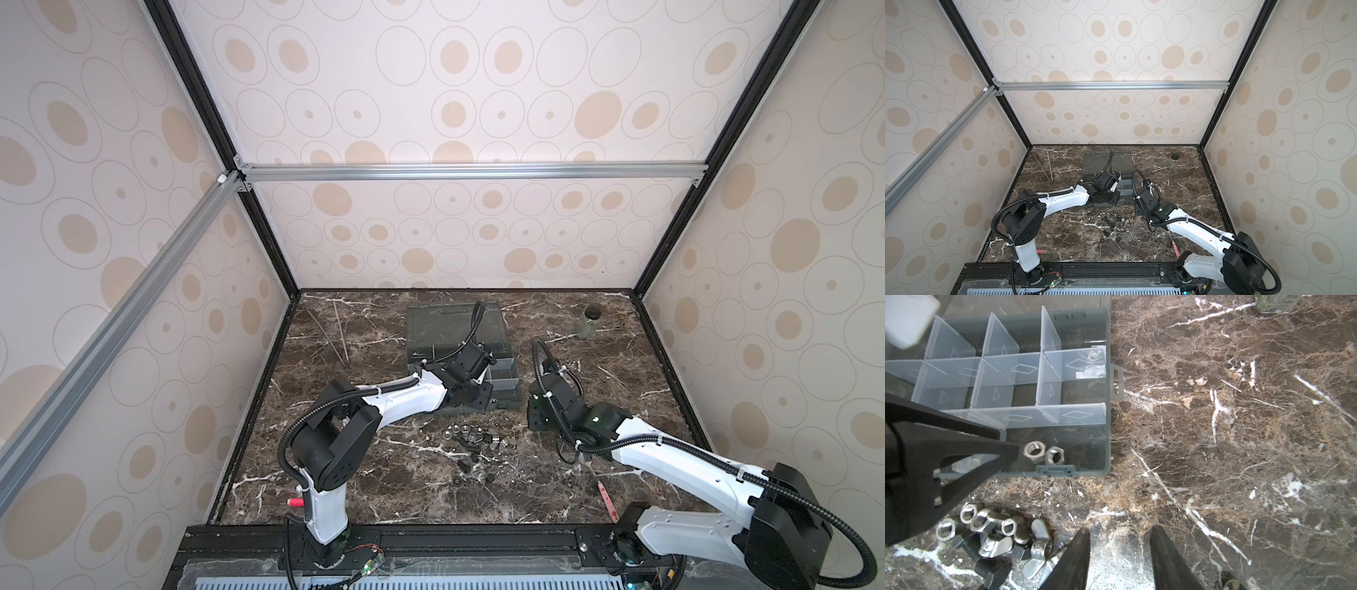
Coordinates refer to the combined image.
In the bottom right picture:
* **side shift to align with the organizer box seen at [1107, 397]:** 1.2 centimetres to the left
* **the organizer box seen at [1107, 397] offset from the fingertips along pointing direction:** 12.0 centimetres
